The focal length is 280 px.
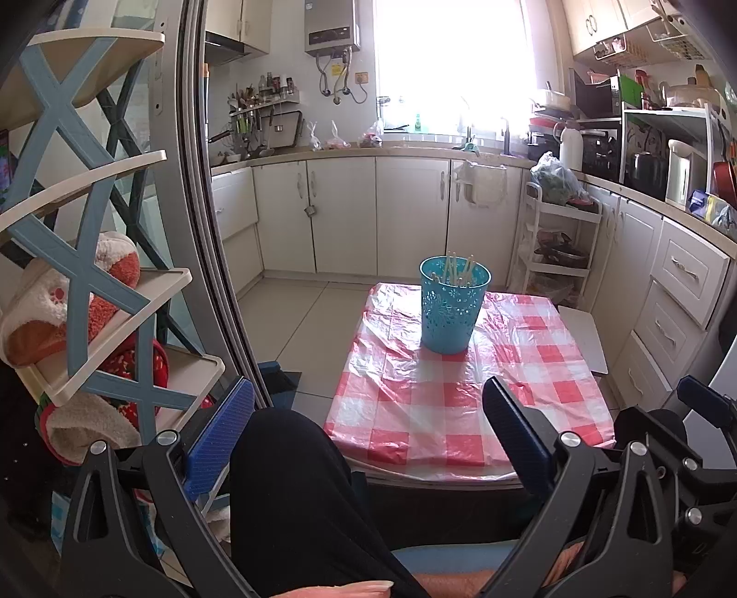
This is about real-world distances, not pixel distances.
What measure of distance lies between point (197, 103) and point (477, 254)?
1386 mm

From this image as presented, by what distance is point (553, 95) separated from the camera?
104.8cm

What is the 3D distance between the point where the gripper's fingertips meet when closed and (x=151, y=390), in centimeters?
29.1

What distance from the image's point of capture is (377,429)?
1.252ft

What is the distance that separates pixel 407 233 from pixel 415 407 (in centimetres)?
114.8

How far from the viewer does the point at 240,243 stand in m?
1.45

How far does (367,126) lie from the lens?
63.71 inches

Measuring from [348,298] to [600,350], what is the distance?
4.033ft

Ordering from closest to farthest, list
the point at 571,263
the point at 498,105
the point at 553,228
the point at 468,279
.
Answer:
the point at 468,279 → the point at 571,263 → the point at 553,228 → the point at 498,105

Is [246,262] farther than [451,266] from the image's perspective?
Yes

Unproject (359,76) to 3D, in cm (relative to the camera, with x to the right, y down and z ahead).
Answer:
(-4.8, -147.4, 145.8)

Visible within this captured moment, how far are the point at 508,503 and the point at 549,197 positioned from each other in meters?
1.14

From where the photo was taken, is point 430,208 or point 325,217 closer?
point 430,208

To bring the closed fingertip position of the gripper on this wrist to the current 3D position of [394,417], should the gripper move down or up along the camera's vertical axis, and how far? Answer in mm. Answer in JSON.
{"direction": "down", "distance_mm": 146}

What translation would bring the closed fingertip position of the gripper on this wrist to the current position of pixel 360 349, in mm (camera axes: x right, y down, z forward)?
(-11, 65, 410)

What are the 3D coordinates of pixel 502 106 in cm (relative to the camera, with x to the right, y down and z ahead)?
(90.9, -128.6, 140.7)

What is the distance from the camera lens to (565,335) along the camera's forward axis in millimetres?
541

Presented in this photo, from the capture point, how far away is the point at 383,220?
4.685 ft

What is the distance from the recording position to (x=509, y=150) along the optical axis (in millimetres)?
1423

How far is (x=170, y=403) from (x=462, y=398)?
0.44 meters

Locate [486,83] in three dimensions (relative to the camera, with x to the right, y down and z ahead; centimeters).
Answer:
(79.9, -142.9, 135.5)

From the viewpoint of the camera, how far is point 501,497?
588 mm

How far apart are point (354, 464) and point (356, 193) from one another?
129.0cm

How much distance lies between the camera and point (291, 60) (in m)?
1.42

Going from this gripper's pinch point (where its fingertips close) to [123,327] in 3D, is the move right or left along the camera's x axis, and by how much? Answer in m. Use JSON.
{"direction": "left", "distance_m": 0.252}

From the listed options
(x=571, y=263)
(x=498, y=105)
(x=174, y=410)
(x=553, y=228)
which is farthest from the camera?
(x=498, y=105)

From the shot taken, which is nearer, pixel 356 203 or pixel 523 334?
pixel 523 334
